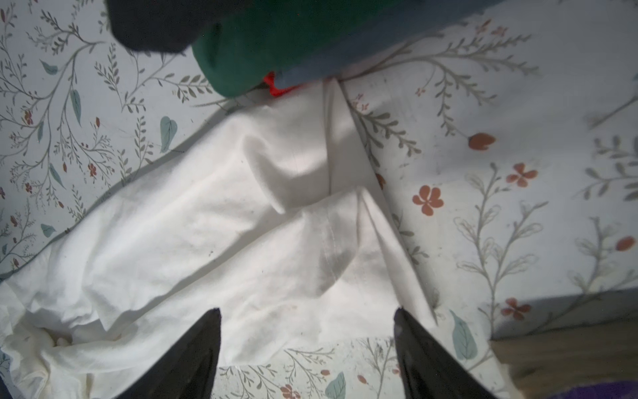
Of point [280, 49] and point [357, 226], which sits deeper in the scene?
Answer: point [357, 226]
How far is point [284, 65] away from point [122, 251], in centimeters? Number only.
Answer: 26.5
What is the Euclidean distance between point [443, 278] and point [280, 49], in centimeters? Number only.
Answer: 15.5
Tell me the distance from the camera to point [122, 251]. I need it in centimeters. Number only.
Answer: 24.5
Need depth of point [284, 65] from the camera. I need it in centimeters. Number only.
Answer: 10.4
Compare the depth of point [321, 384] and point [443, 278]. Which is farther?
Answer: point [321, 384]
